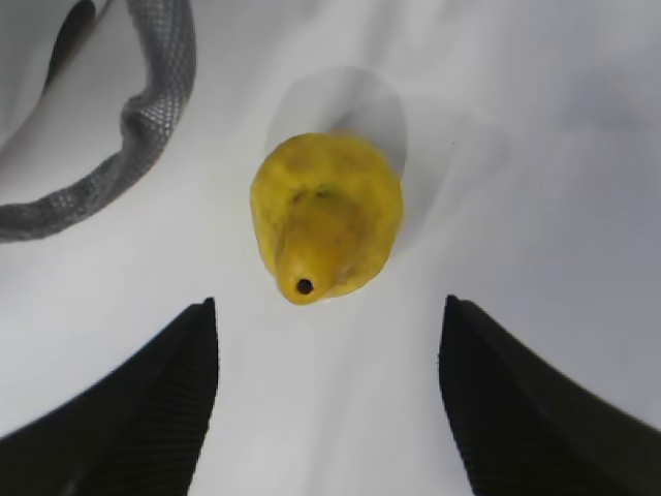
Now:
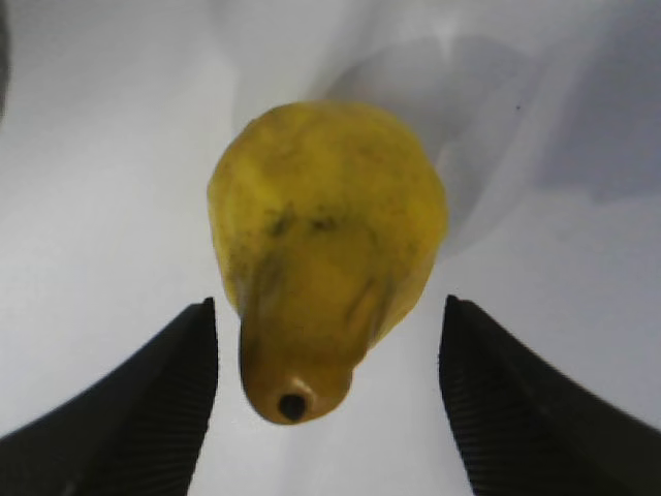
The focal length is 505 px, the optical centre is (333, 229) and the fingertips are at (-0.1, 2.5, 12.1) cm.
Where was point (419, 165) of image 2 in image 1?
[382, 167]
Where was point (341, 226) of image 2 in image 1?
[333, 195]
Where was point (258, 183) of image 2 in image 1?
[284, 175]
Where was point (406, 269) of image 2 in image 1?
[373, 225]
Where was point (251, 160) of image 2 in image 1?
[280, 163]
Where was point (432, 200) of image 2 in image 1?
[390, 188]
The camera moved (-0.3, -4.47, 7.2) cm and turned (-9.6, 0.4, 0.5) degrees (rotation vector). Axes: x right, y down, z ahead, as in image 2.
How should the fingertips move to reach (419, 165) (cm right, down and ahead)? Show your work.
Match in image 1: (382, 167)
Lens distortion: small
Without the rotation = (382, 167) rotated by (9.6, -0.4, -0.5) degrees = (379, 78)
Parallax in y = 78 − 165 = -87 px
Pixels from centre = 78 − 229 = -151 px
Depth = (focal length × move down − pixels from centre × move ahead) / parallax = (505 × (-4.47) − (-151) × 7.2) / (-87) = (-2257.35 − (-1087.2)) / (-87) = -1170.15 / (-87) = 13.5 cm
Right of the camera = (x − centre x) × depth / focal length = (419 − 333) × 13.5 / 505 = 2.3 cm
Down from the camera = (y − centre y) × depth / focal length = (165 − 229) × 13.5 / 505 = -1.7 cm
Offset = (right, down, depth) − fingertips = (2.3, -1.7, 13.5) − (-0.1, 2.5, 12.1) = (2.4, -4.2, 1.4) cm
Is that point where the fingertips would close? no
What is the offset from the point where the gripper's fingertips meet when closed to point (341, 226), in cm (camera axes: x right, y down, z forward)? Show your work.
Match in image 1: (333, 195)
Lens distortion: small
Without the rotation = (333, 195) rotated by (9.6, -0.4, -0.5) degrees = (329, 108)
Parallax in y = 108 − 226 = -118 px
Pixels from centre = 108 − 229 = -121 px
Depth = (focal length × move down − pixels from centre × move ahead) / parallax = (505 × (-4.47) − (-121) × 7.2) / (-118) = (-2257.35 − (-871.2)) / (-118) = -1386.15 / (-118) = 11.7 cm
Right of the camera = (x − centre x) × depth / focal length = (341 − 333) × 11.7 / 505 = 0.2 cm
Down from the camera = (y − centre y) × depth / focal length = (226 − 229) × 11.7 / 505 = -0.1 cm
Offset = (right, down, depth) − fingertips = (0.2, -0.1, 11.7) − (-0.1, 2.5, 12.1) = (0.3, -2.6, -0.4) cm
Is that point where the fingertips would close? no
